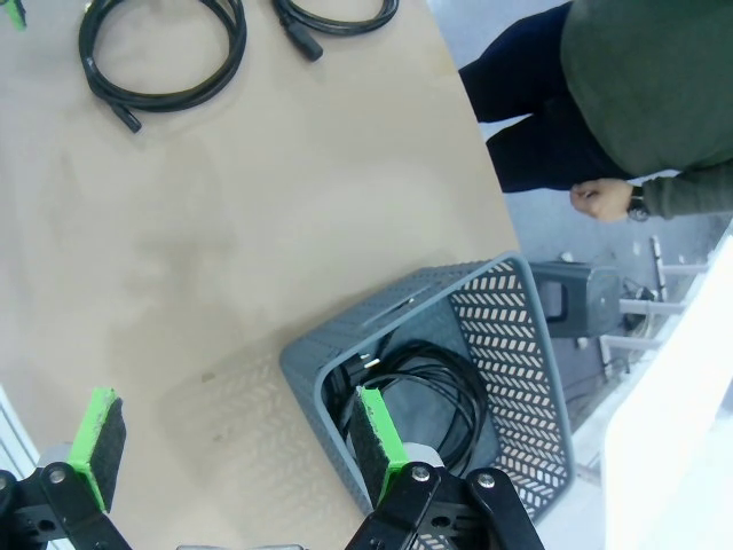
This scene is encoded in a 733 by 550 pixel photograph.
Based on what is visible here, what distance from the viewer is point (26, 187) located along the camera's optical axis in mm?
332

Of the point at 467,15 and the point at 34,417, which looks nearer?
the point at 34,417

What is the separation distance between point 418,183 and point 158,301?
277mm

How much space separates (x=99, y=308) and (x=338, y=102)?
12.59 inches

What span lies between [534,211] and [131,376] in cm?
165.3

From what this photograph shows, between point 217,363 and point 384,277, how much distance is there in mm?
178

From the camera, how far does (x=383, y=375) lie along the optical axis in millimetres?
395

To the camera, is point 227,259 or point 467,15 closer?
point 227,259

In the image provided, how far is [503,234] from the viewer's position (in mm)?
382

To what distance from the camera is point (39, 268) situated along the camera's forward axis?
347 millimetres

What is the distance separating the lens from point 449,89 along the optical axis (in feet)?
1.27

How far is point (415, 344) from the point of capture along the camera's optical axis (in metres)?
0.42

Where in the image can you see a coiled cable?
(457, 395)

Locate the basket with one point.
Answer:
(515, 344)

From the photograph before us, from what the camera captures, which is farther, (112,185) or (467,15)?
(467,15)

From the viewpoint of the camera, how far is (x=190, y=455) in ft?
1.23

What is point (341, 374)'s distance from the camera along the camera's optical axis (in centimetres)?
38.4

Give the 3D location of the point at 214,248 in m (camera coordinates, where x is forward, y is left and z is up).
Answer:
(0.382, 0.139, 0.038)

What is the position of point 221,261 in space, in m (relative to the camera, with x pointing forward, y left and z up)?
(0.381, 0.131, 0.025)
